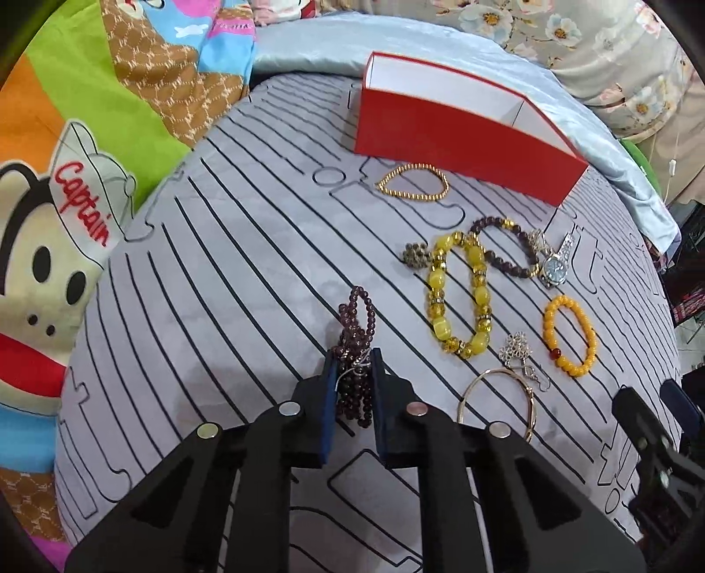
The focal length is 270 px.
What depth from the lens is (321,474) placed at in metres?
0.108

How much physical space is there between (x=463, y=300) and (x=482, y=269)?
0.089ft

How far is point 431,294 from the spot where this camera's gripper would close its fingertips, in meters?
0.062

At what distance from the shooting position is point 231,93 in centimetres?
29.2

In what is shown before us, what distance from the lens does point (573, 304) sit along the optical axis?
16.6 cm

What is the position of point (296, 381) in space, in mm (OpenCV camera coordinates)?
(-29, 48, 130)

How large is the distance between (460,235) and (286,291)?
0.124m

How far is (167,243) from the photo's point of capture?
15.7 cm

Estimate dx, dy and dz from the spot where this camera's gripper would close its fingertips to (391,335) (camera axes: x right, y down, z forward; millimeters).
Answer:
(22, -8, 16)

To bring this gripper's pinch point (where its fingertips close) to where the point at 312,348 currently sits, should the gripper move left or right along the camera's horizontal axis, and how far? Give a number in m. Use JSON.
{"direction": "left", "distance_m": 0.021}

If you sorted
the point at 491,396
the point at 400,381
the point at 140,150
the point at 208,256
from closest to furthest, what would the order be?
the point at 400,381, the point at 491,396, the point at 208,256, the point at 140,150

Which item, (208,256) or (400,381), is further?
(208,256)

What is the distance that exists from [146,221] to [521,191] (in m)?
0.339

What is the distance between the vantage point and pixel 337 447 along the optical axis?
11.5 centimetres

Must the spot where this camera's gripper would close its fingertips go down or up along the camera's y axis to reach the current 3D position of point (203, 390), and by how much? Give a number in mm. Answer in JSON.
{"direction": "down", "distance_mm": 20}

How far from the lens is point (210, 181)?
0.611 ft

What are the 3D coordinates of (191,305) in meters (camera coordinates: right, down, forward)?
(-0.096, 0.011, 0.140)

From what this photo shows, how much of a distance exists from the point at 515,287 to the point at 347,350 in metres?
0.133

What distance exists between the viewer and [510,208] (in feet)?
0.686

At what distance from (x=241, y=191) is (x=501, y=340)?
21.0cm

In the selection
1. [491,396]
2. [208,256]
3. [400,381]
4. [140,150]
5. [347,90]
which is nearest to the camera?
[400,381]

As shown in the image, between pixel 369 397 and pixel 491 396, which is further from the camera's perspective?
pixel 491 396

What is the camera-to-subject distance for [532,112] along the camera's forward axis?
0.820ft

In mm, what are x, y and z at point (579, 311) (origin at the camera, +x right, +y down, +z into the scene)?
(184, 21, 163)

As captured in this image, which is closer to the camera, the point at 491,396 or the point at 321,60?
the point at 491,396

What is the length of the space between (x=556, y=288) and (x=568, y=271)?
0.034m

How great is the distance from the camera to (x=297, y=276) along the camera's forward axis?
0.157 meters
